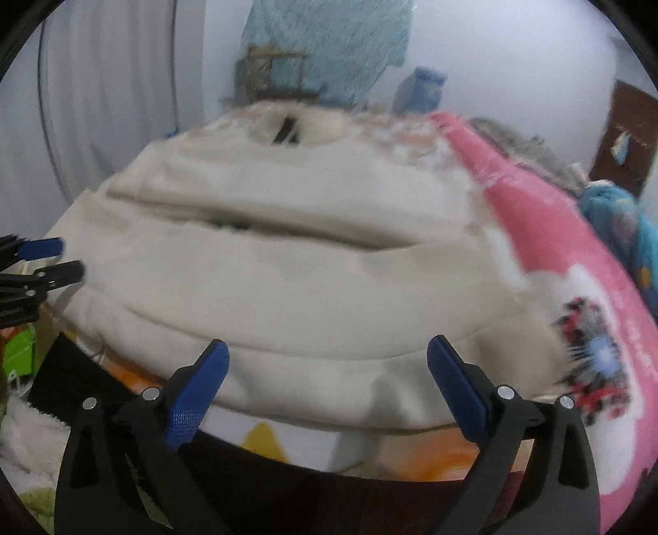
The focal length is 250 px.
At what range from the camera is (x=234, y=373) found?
0.128 meters

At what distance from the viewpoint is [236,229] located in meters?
0.204

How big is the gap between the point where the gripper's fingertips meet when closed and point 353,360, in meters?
0.020

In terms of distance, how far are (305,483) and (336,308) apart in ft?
0.350

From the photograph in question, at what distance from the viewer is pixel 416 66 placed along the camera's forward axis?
1388 millimetres

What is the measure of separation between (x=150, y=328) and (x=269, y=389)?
8.6cm

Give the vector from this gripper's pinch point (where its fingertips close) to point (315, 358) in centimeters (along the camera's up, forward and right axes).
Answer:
(-1.1, 0.5, -0.7)

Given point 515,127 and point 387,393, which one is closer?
point 387,393

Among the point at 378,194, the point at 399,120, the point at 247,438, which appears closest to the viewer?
the point at 247,438

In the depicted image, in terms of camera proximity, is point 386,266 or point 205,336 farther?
point 386,266

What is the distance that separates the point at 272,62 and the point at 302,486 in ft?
7.221

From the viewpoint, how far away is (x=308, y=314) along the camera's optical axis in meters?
0.154

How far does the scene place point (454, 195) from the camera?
9.72 inches

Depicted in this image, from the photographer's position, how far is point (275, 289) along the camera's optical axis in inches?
6.49

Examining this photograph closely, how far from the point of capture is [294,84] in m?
1.620

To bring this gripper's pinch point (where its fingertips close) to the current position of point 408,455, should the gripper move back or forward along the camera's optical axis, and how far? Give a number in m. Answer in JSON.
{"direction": "back", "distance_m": 0.027}

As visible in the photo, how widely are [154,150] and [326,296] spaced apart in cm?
33.5

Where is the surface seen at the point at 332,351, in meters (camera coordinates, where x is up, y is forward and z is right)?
(-0.045, 0.140, 0.003)

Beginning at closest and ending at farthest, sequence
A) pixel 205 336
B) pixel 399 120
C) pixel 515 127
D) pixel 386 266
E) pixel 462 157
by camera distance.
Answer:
pixel 205 336 < pixel 386 266 < pixel 462 157 < pixel 399 120 < pixel 515 127

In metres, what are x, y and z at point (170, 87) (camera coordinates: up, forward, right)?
(1.301, 1.159, -1.104)

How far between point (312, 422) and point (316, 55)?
222.3 cm

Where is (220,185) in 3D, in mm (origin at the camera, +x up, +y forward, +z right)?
(89, 231, -109)

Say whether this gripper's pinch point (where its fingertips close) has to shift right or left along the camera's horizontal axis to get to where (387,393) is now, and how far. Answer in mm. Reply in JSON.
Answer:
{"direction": "right", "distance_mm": 31}

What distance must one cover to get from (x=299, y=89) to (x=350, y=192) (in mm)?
1741

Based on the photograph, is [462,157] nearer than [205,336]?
No

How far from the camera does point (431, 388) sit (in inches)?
4.65

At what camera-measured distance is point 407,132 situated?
510mm
